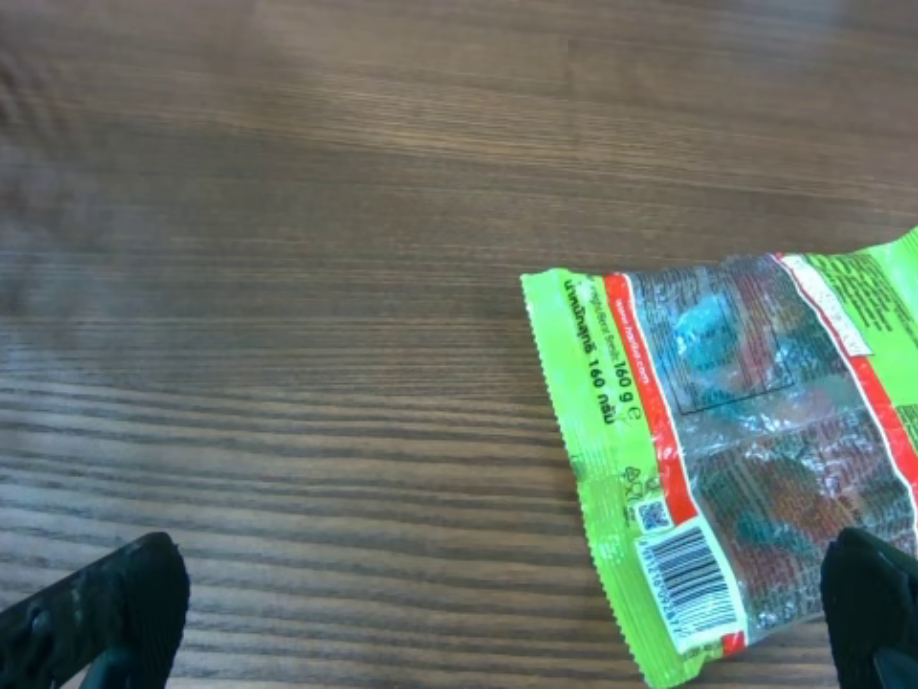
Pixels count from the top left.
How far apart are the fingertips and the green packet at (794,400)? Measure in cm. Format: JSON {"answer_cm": 15.2}
